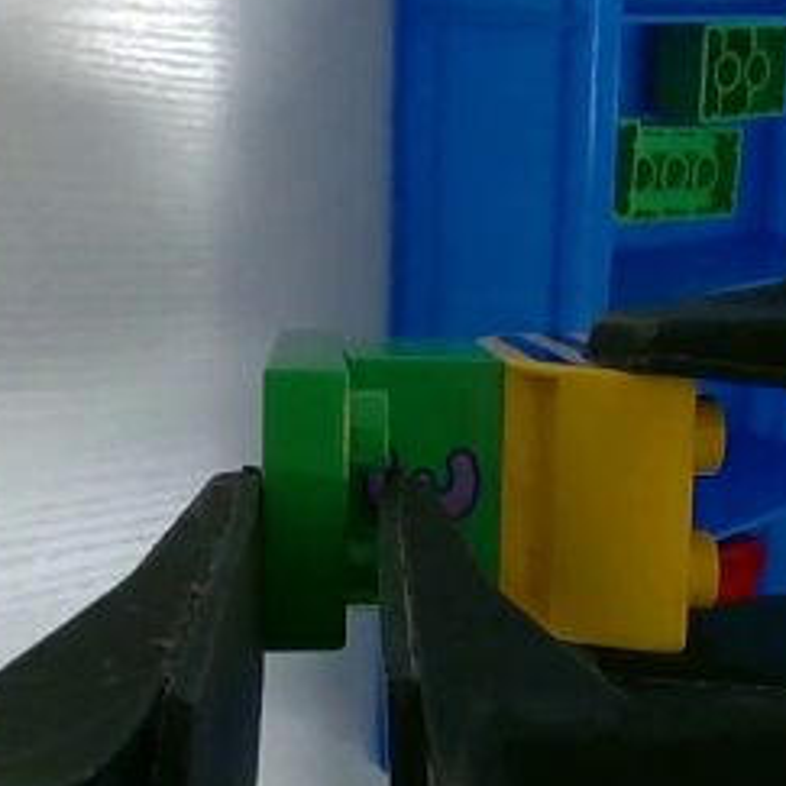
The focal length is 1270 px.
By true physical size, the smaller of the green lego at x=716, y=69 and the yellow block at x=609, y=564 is the yellow block.
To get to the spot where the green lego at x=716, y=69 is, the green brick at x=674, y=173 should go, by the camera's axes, 1.0 cm to the right, 3.2 cm up and 1.7 cm back.
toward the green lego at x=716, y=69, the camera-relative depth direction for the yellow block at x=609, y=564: farther
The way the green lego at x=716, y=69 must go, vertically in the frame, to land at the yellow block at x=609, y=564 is down.
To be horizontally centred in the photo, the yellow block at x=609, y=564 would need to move left.
